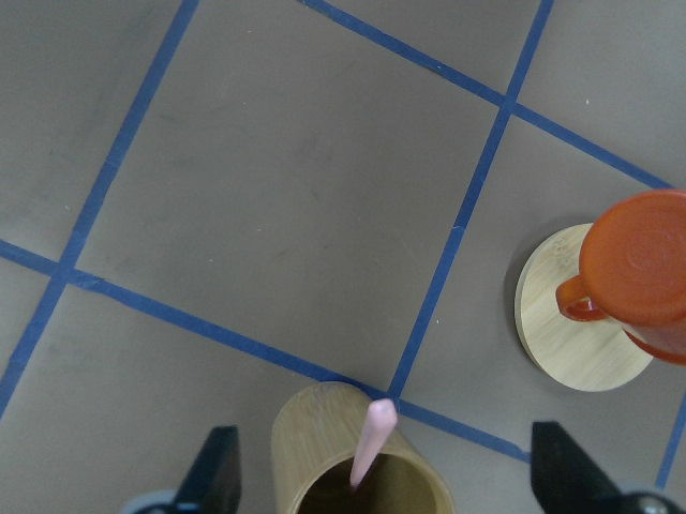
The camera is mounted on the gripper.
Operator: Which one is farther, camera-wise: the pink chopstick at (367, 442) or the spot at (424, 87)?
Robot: the spot at (424, 87)
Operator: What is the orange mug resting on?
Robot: The orange mug is on a round, pale wooden disc.
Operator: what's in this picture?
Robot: A wrist-camera view of a grey surface with blue lines, showing a tan holder with a pink stick and an orange mug on a round disc.
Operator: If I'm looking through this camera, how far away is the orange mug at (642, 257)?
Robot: approximately 22.8 centimeters
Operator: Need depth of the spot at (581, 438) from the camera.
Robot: approximately 38.2 centimeters
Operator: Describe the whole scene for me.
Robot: A grey surface is marked with a grid of blue lines. At the bottom is a tan holder with a pink-tipped stick in it, and at the right an orange mug sits on a round pale wooden disc. Dark gripper fingers show at the bottom edge on both sides of the holder.
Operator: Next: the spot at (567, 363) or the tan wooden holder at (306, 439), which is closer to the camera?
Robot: the tan wooden holder at (306, 439)
